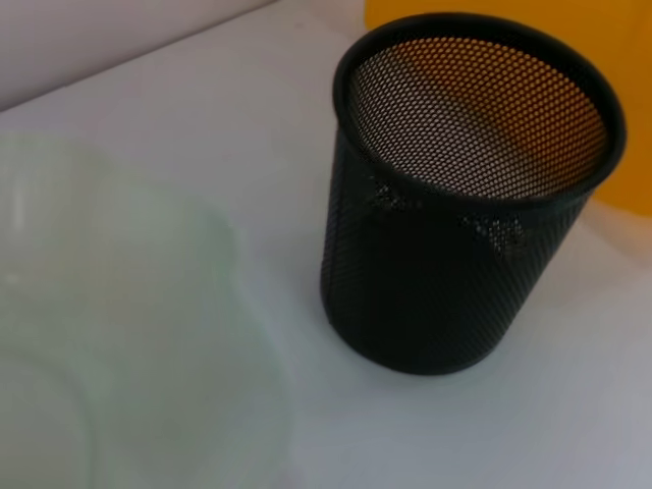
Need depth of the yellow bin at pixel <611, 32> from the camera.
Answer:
It's roughly 23.5 cm from the lens.
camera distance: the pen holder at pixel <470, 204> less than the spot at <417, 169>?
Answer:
Yes.
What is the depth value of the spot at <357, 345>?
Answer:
Approximately 23.6 cm.
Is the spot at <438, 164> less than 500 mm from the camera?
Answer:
Yes.
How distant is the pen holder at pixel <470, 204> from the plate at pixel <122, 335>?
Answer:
Around 14.4 cm, point to point.
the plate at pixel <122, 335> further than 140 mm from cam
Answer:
Yes.
